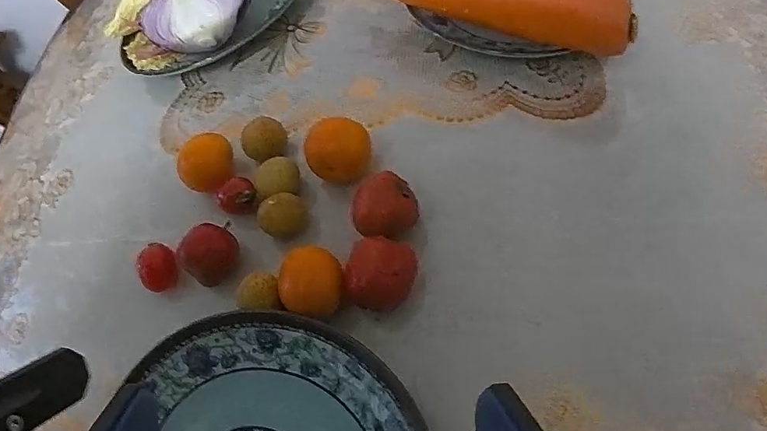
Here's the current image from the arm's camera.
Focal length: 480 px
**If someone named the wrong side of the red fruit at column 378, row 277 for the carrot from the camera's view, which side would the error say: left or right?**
left

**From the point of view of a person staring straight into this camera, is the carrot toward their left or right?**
left

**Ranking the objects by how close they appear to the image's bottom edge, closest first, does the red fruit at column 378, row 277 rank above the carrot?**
yes

